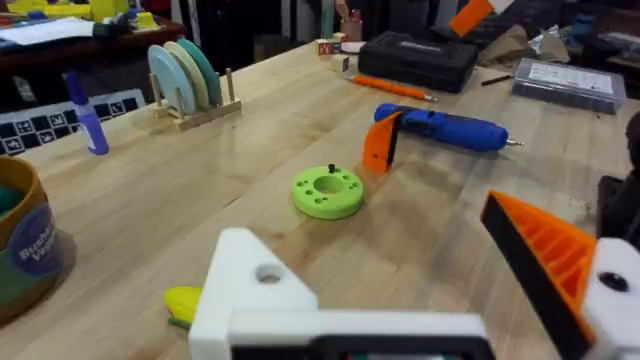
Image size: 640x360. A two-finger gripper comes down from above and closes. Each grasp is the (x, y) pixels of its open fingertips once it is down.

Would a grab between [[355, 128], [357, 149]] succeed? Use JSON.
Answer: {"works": false, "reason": "misses"}

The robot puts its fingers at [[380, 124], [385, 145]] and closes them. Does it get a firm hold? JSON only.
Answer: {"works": true}

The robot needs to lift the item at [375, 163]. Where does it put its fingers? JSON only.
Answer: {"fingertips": [[363, 130], [404, 135]]}

